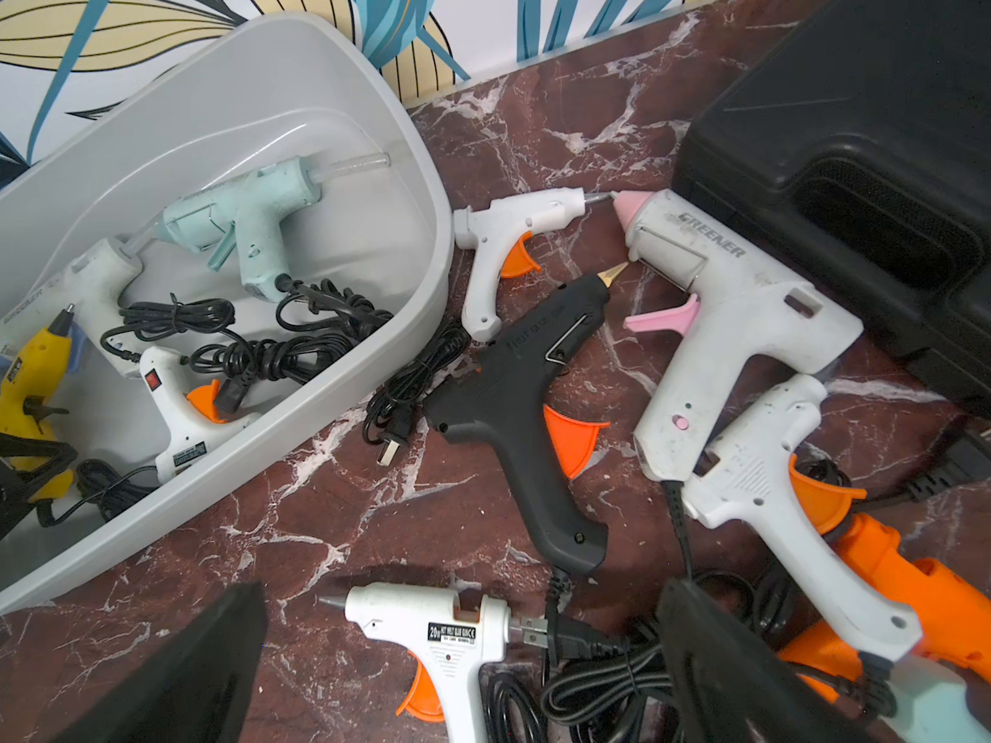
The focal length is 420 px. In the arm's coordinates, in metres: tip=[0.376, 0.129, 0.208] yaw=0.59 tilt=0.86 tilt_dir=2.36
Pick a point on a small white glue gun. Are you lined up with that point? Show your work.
Small white glue gun: at (440, 636)
Where the gripper would land if lowered straight down: (527, 565)
Error right in the image ≈ -0.052 m
Error up in the image ≈ -0.037 m
Image right, in the arm's axes = (cos(yaw), sin(yaw)) = (cos(0.59), sin(0.59)) = (0.831, 0.556)
Image up, in the arm's axes = (-sin(yaw), cos(yaw)) = (-0.556, 0.831)
Move = error right · image right + error up · image up = -0.052 · (0.831, 0.556) + (-0.037) · (-0.556, 0.831) = (-0.023, -0.060) m
Goal = tip + move = (0.376, 0.129) + (-0.023, -0.060) = (0.353, 0.069) m
Distance to move = √((-0.023)² + (-0.060)²) = 0.064 m
Lined up (within 0.02 m)? 0.064 ≥ 0.02, so no
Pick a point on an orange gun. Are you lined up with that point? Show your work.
Orange gun: at (935, 611)
Where the gripper would land if lowered straight down: (527, 565)
Error right in the image ≈ 0.198 m
Error up in the image ≈ -0.016 m
Image right, in the arm's axes = (cos(yaw), sin(yaw)) = (cos(0.59), sin(0.59)) = (0.831, 0.556)
Image up, in the arm's axes = (-sin(yaw), cos(yaw)) = (-0.556, 0.831)
Move = error right · image right + error up · image up = 0.198 · (0.831, 0.556) + (-0.016) · (-0.556, 0.831) = (0.173, 0.097) m
Goal = tip + move = (0.376, 0.129) + (0.173, 0.097) = (0.549, 0.226) m
Distance to move = √(0.173² + 0.097²) = 0.198 m
Lined up (within 0.02 m)? 0.198 ≥ 0.02, so no
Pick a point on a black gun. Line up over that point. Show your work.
Black gun: at (518, 399)
Where the gripper would land if lowered straight down: (527, 565)
Error right in the image ≈ 0.002 m
Error up in the image ≈ 0.093 m
Image right, in the arm's axes = (cos(yaw), sin(yaw)) = (cos(0.59), sin(0.59)) = (0.831, 0.556)
Image up, in the arm's axes = (-sin(yaw), cos(yaw)) = (-0.556, 0.831)
Move = error right · image right + error up · image up = 0.002 · (0.831, 0.556) + 0.093 · (-0.556, 0.831) = (-0.050, 0.078) m
Goal = tip + move = (0.376, 0.129) + (-0.050, 0.078) = (0.326, 0.207) m
Distance to move = √((-0.050)² + 0.078²) = 0.093 m
Lined up already (within 0.02 m)? 0.093 ≥ 0.02, so no
